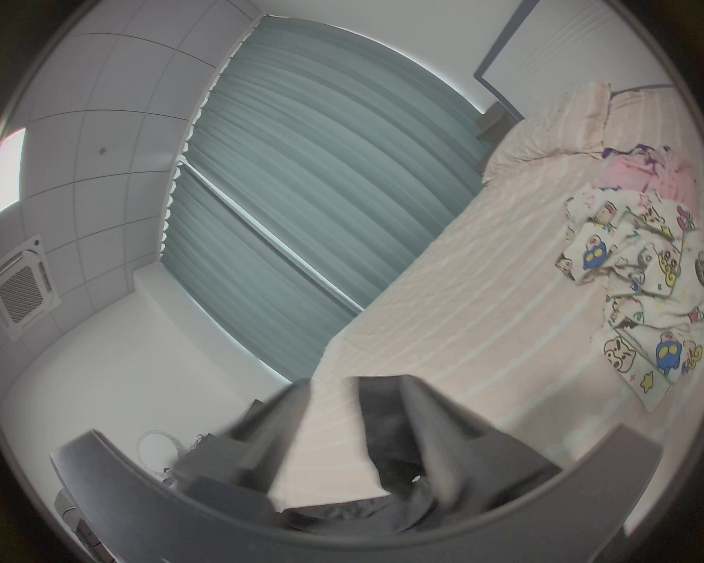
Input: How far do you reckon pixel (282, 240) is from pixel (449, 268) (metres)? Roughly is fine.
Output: 1.36 m
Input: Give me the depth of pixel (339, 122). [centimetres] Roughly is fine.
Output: 112 cm
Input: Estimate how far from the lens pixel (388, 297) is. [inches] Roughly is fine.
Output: 42 in
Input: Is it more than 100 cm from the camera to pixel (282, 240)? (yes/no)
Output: yes
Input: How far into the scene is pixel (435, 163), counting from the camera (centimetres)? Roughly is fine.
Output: 112 cm
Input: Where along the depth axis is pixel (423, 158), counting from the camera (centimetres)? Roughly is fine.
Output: 112 cm
